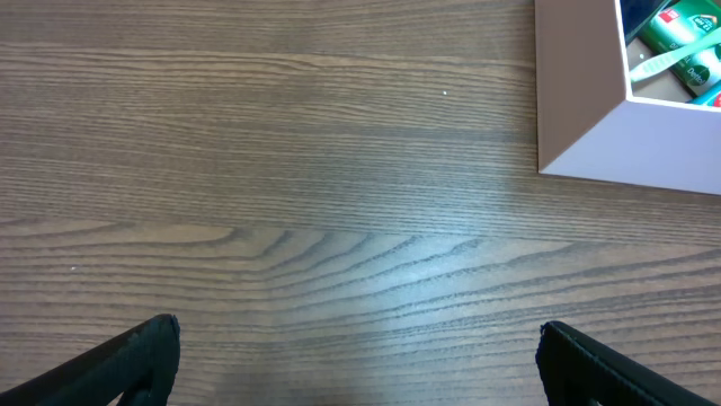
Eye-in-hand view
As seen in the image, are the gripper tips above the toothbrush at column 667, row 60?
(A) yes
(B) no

B

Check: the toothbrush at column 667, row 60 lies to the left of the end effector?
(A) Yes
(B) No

B

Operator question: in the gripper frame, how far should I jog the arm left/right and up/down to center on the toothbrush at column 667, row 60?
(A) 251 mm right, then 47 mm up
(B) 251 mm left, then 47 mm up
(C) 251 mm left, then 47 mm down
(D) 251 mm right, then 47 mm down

A

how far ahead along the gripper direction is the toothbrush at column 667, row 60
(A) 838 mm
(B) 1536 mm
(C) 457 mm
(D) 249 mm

D

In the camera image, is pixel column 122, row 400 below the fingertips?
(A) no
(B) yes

B

